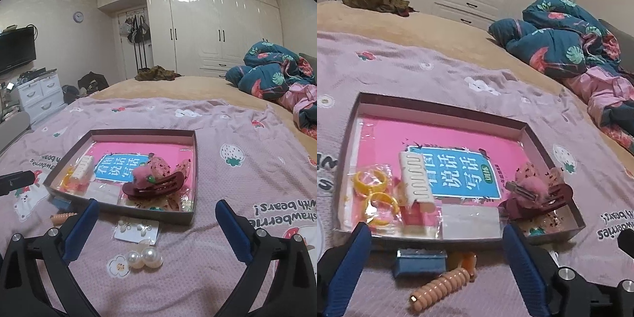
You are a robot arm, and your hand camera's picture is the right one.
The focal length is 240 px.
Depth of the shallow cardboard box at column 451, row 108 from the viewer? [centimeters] About 37 cm.
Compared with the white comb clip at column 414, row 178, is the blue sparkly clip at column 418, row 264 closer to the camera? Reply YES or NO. YES.
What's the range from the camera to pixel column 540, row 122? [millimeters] About 541 mm.
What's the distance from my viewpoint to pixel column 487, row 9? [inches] About 90 in.
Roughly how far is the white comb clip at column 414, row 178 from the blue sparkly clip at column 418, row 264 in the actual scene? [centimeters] About 9 cm.
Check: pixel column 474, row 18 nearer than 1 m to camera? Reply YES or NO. NO.
